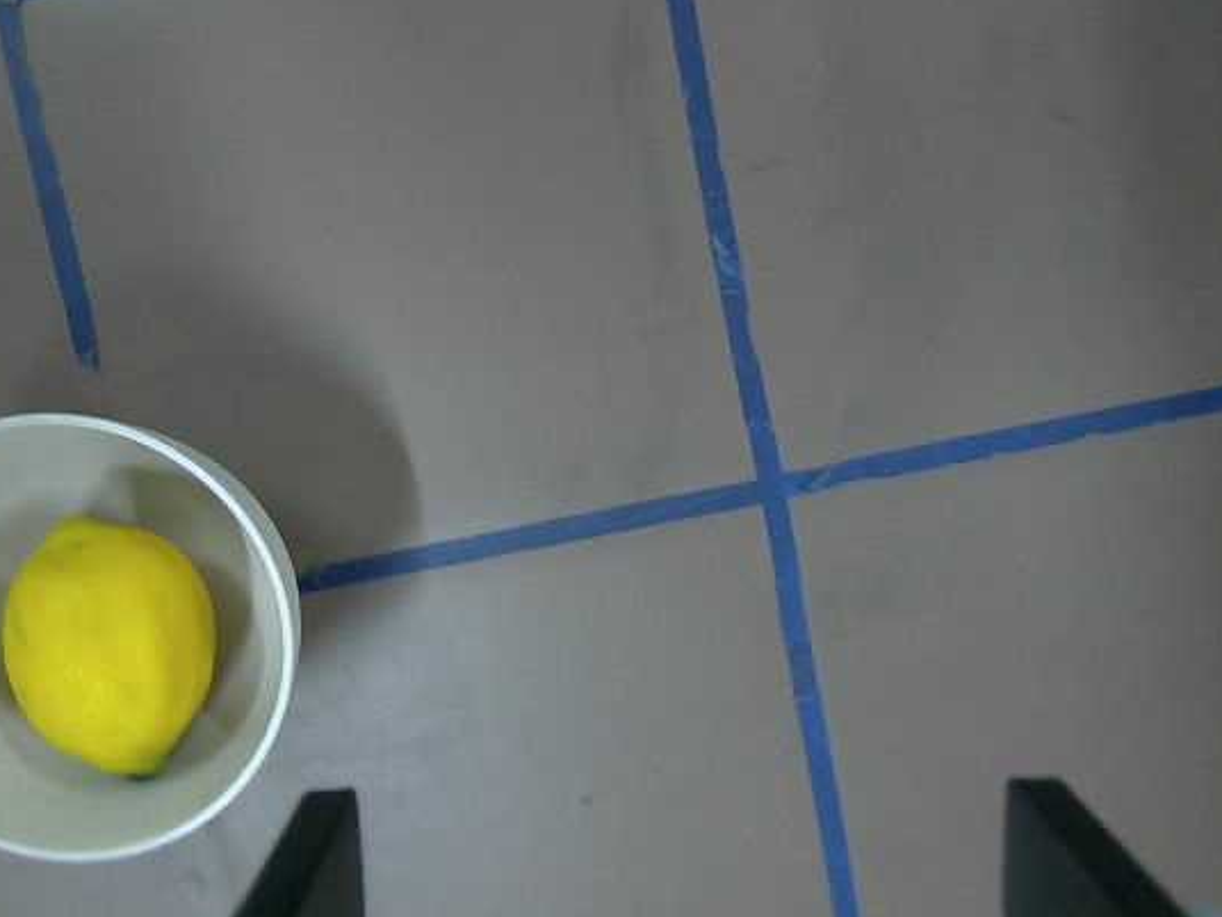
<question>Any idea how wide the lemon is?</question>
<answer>Best guess: 0.076 m.</answer>
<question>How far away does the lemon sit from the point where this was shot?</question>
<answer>About 0.357 m.</answer>
